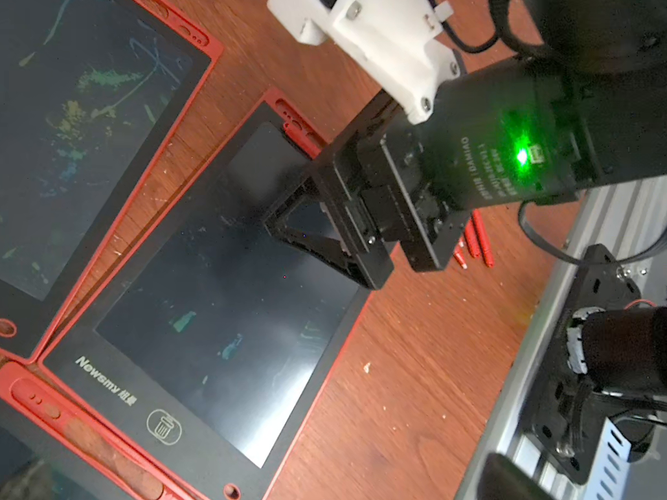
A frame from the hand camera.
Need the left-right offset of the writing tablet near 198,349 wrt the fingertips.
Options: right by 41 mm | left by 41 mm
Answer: left by 41 mm
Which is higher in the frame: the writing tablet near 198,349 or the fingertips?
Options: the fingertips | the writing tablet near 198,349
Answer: the writing tablet near 198,349
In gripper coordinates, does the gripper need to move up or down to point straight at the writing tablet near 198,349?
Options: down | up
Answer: down
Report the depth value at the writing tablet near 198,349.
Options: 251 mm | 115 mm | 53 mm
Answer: 251 mm
